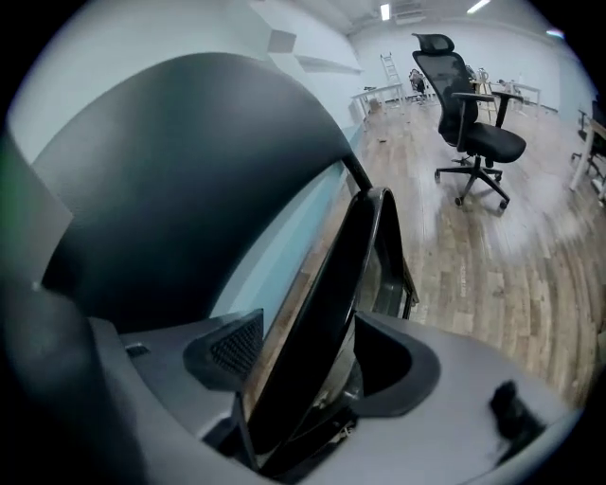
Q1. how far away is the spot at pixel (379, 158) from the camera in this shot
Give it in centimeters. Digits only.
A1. 157.6

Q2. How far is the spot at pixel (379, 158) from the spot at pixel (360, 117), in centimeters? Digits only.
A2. 207.2

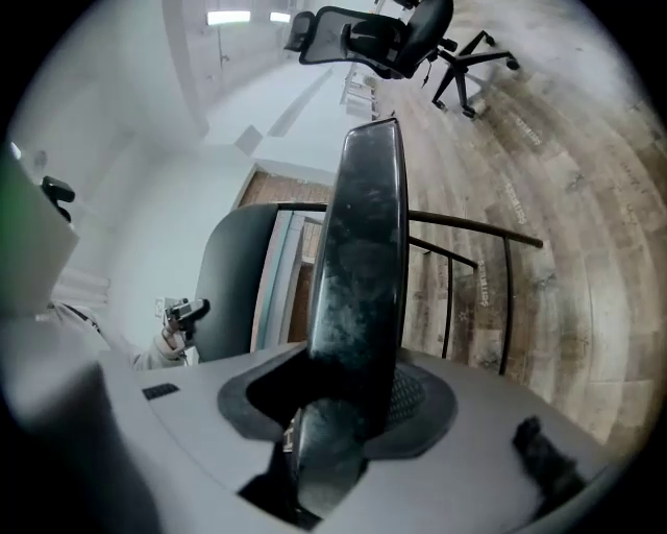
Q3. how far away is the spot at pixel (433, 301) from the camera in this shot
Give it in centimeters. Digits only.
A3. 70.7

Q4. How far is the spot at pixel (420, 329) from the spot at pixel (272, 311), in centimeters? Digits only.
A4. 73.1

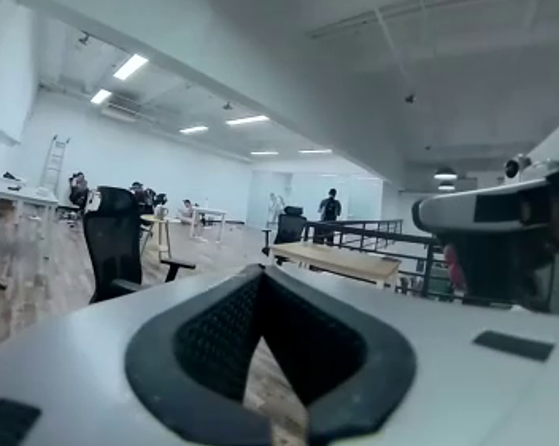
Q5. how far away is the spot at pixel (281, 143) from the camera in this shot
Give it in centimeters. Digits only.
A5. 556.8

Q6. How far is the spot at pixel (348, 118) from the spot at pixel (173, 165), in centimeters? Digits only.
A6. 430.6

